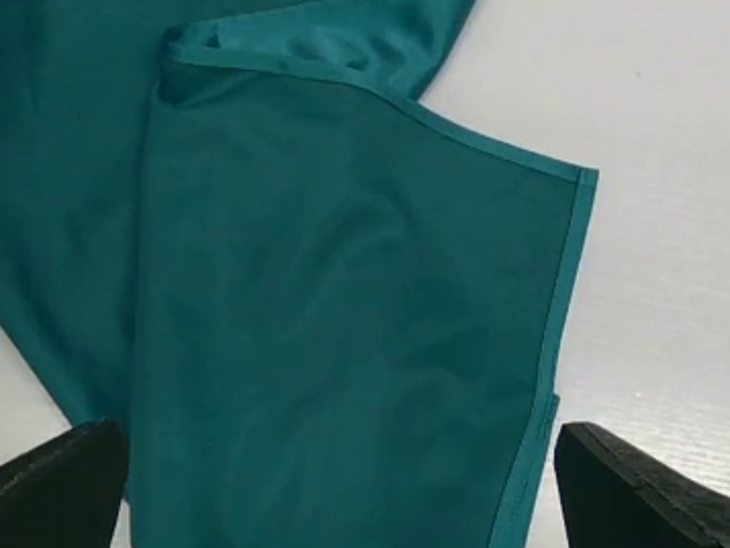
<question>Estimate the true distance between point (223, 123) and point (348, 129).
A: 4.1 centimetres B: 5.8 centimetres</question>
<answer>B</answer>
<question>Distance of point (275, 11) from the lens?
A: 84.5 centimetres B: 40.6 centimetres</question>
<answer>B</answer>
<question>Let me know the depth of point (348, 129).
A: 22.4 centimetres B: 38.3 centimetres C: 13.1 centimetres</question>
<answer>B</answer>
<question>Point (170, 542) — depth?
A: 66.0 centimetres B: 32.1 centimetres</question>
<answer>B</answer>
<question>Is point (223, 123) more distant from the camera than 80 centimetres?
A: Yes B: No</question>
<answer>B</answer>
<question>How far back from the lens is point (238, 135)?
A: 79.3 centimetres B: 165.9 centimetres C: 37.9 centimetres</question>
<answer>C</answer>
<question>What depth does the camera see point (140, 23) at?
A: 39.6 centimetres B: 27.1 centimetres C: 57.9 centimetres</question>
<answer>A</answer>
<question>Quick check: how far is point (275, 11) from point (238, 135)?
A: 5.1 centimetres B: 7.2 centimetres C: 10.1 centimetres D: 14.2 centimetres</question>
<answer>B</answer>
